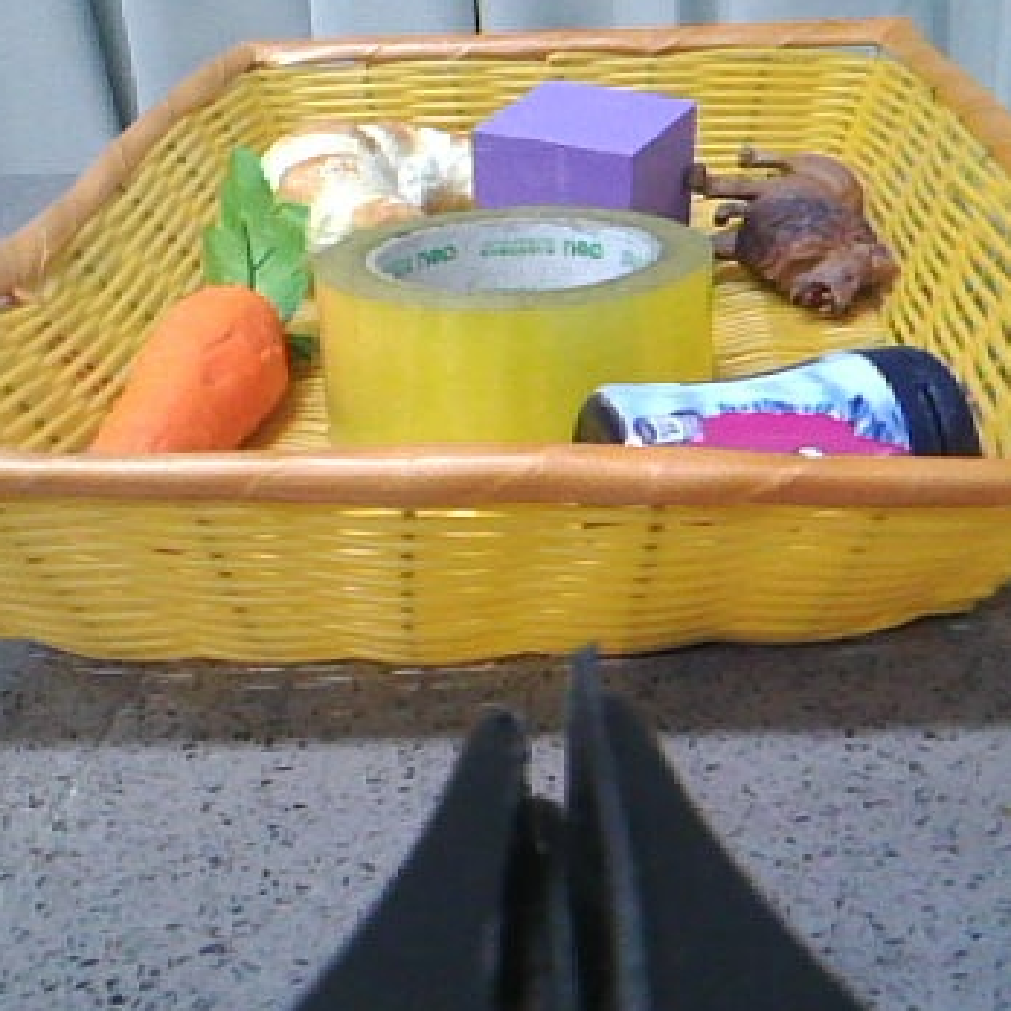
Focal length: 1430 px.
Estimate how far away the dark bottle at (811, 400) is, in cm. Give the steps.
Actual size ≈ 8.1 cm
Edges: (585, 400), (968, 400)
Size in pixels = 968 − 585 = 383 px
Distance = focal length × actual size ÷ size in pixels = 1430 × 8.1 ÷ 383 = 30.2 cm
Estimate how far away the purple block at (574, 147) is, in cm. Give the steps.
Actual size ≈ 7.8 cm
Edges: (472, 141), (692, 154)
Size in pixels = √((692 − 472)² + (154 − 141)²) = 220 px
Distance = focal length × actual size ÷ size in pixels = 1430 × 7.8 ÷ 220 = 50.7 cm
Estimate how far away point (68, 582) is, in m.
0.281
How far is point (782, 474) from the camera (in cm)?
24.7
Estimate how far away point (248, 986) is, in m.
0.229
